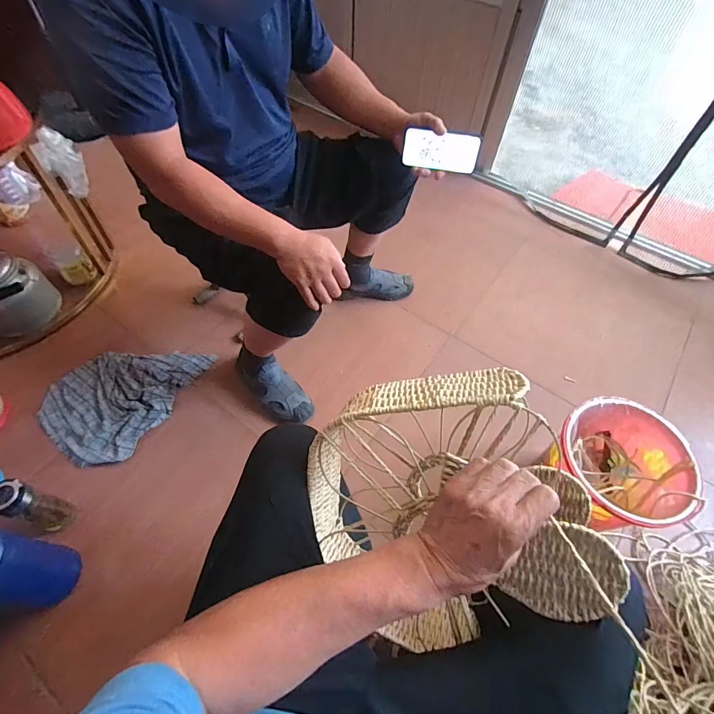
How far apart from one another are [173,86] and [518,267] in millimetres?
1129

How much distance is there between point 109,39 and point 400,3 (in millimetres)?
1290

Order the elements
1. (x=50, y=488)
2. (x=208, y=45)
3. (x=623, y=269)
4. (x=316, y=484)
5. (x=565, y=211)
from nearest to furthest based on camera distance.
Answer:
(x=316, y=484) < (x=208, y=45) < (x=50, y=488) < (x=623, y=269) < (x=565, y=211)

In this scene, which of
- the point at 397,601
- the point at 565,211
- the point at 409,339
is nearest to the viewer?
the point at 397,601

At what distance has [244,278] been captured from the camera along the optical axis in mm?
794

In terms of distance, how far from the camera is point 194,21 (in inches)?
23.30

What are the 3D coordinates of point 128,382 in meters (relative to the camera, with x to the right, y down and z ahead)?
(-0.614, 0.069, 1.052)

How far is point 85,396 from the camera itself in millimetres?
1032

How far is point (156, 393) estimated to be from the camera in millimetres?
1032

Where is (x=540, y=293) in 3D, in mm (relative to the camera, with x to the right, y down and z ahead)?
(602, -210, 1292)

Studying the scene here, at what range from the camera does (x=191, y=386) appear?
3.494 ft

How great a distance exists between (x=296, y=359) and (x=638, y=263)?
1.225 meters

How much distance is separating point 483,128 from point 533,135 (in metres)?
0.838

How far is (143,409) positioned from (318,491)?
704 millimetres

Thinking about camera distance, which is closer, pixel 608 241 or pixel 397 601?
pixel 397 601

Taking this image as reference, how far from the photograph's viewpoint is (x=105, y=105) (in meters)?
0.588

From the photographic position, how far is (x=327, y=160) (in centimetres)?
93.2

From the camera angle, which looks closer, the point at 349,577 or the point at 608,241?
the point at 349,577

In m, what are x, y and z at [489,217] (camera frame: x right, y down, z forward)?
(0.504, -0.529, 1.492)

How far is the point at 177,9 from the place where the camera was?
0.569m

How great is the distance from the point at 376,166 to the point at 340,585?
88.1cm

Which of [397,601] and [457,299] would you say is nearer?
[397,601]

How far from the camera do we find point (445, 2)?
4.348 ft
